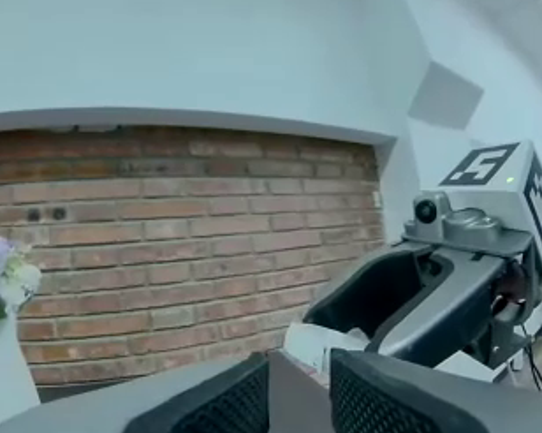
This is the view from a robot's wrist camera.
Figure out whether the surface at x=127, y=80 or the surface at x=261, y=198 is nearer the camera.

The surface at x=127, y=80

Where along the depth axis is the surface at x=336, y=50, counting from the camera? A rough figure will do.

833 millimeters

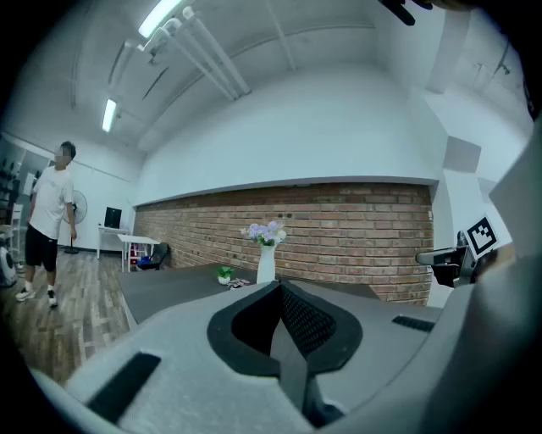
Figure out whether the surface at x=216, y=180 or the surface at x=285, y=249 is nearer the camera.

The surface at x=285, y=249

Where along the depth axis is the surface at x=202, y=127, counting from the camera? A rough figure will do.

1400 millimeters

